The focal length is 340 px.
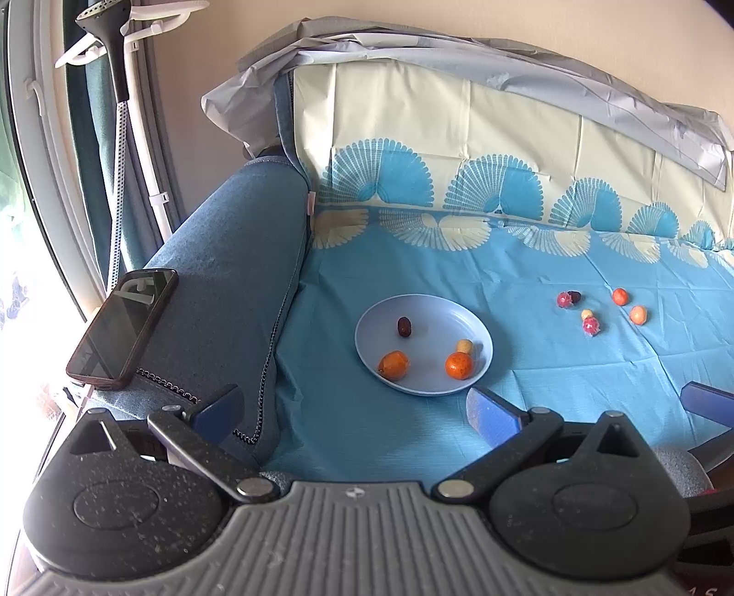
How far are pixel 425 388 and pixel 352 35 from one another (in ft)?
2.485

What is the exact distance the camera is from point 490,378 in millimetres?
448

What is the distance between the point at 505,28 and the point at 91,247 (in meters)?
1.369

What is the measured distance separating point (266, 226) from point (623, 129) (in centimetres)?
94.7

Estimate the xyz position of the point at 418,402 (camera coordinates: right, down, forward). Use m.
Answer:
(0.076, 0.122, 0.417)

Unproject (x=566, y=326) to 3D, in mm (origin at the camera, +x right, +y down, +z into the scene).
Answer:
(368, 37, 524)

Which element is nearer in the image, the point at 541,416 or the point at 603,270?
the point at 541,416

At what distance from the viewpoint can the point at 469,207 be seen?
78.0 cm

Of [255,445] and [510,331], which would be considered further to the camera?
[510,331]

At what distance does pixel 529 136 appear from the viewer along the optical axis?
0.689m

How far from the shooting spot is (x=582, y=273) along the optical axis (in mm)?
646

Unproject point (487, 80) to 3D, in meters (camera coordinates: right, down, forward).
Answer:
(0.297, -0.519, 0.619)

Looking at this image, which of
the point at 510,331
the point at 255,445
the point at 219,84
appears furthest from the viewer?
the point at 219,84

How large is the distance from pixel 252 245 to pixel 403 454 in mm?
341

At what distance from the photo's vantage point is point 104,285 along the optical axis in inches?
32.60

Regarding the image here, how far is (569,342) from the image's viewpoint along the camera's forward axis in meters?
0.494

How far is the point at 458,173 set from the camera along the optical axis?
74.1 centimetres

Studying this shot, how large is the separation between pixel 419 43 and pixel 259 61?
0.365 metres

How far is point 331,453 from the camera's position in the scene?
35.7cm

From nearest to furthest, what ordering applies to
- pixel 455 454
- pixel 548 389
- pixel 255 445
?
pixel 255 445 → pixel 455 454 → pixel 548 389

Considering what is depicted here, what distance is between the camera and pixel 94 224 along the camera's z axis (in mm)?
720

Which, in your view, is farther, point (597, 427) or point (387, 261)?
point (387, 261)

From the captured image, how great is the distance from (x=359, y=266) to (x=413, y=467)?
41.7 centimetres
